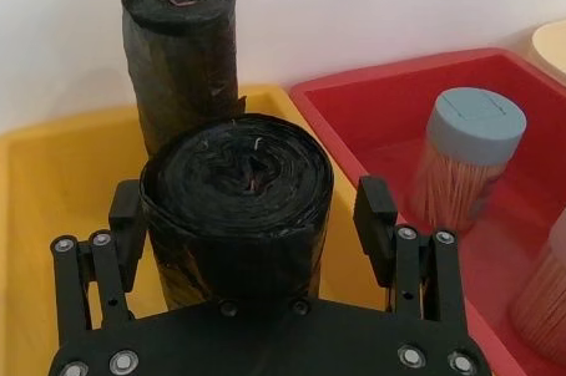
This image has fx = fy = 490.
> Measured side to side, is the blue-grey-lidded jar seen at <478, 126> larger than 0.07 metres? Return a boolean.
False
